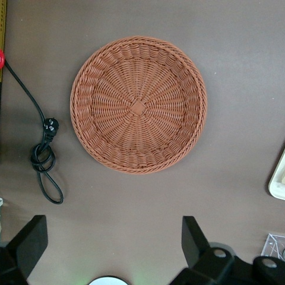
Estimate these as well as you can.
- I need to point straight at the basket seen at (139, 104). How much left/right, how much up/down?
A) 2.8 centimeters to the left; 8.3 centimeters down
B) 2.8 centimeters to the left; 8.3 centimeters up
C) 2.8 centimeters to the right; 8.3 centimeters down
D) 2.8 centimeters to the right; 8.3 centimeters up
- D)
- How far to go forward till I'm level with the basket seen at (139, 104)?
A) 26.0 centimeters
B) 38.3 centimeters
- B)
